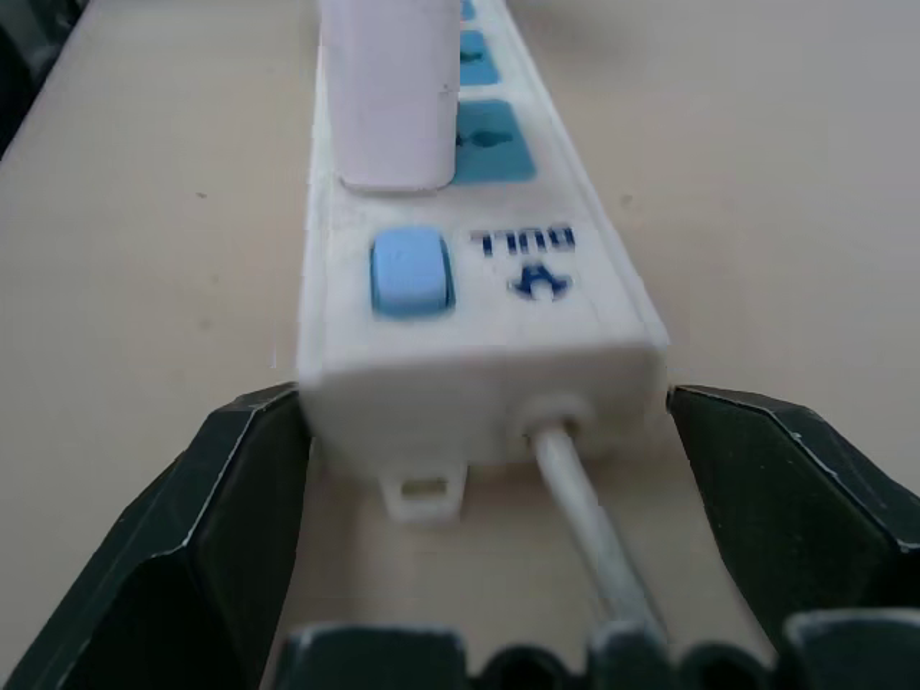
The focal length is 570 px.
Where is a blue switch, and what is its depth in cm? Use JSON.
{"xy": [408, 275], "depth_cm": 8.8}
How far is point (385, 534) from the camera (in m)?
0.099
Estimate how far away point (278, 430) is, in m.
0.082
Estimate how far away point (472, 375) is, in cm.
8.6
